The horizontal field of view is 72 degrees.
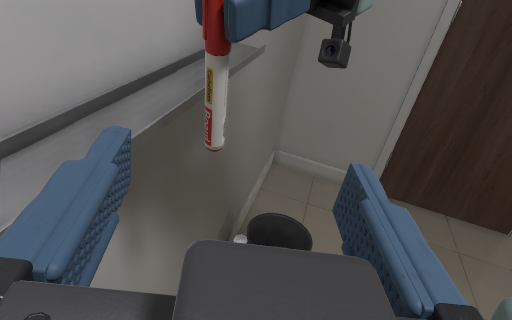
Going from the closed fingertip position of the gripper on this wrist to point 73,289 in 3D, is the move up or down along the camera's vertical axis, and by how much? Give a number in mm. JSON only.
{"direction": "down", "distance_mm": 19}

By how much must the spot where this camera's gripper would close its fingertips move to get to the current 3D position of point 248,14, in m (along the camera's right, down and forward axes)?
(0.002, -0.097, 0.064)

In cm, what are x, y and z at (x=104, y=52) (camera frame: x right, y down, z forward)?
(-13.1, -9.3, 30.2)

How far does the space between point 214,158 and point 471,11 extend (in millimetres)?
1482

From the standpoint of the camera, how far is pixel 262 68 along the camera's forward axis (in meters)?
1.059

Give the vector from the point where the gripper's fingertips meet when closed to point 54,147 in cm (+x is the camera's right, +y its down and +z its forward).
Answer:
(-13.7, -1.5, 9.3)

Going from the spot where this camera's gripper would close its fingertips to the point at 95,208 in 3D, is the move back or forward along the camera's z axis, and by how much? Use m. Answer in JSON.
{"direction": "back", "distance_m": 0.055}

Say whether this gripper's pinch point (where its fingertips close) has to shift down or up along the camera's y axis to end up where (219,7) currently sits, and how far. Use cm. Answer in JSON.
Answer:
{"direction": "up", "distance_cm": 10.1}

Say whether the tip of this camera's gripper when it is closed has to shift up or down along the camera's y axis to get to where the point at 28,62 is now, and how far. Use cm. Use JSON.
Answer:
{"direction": "up", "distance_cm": 7.0}

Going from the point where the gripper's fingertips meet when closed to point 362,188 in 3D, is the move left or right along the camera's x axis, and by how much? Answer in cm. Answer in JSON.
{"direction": "right", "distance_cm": 5.0}

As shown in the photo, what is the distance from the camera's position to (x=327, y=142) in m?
2.060

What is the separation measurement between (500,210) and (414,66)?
97.6 cm

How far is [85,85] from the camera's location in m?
0.292

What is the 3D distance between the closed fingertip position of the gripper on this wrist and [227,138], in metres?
0.744

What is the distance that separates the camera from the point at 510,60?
164.0 cm

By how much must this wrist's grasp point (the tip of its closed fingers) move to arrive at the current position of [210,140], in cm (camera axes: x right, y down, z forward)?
(-3.1, -2.2, 13.8)

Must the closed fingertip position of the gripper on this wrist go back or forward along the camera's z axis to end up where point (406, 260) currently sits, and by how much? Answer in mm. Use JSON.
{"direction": "back", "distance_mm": 50}

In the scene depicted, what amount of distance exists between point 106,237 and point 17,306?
6.1 cm

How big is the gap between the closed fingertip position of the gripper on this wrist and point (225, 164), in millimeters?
815

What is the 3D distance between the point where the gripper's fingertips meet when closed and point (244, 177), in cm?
122.4
